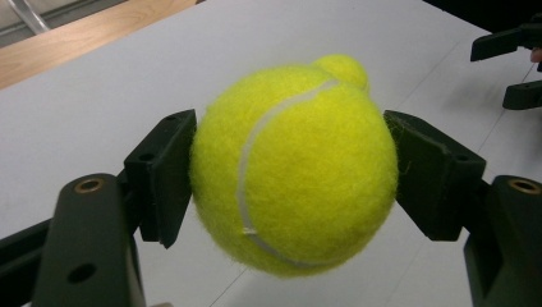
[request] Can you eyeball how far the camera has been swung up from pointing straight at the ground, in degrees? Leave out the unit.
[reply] 33
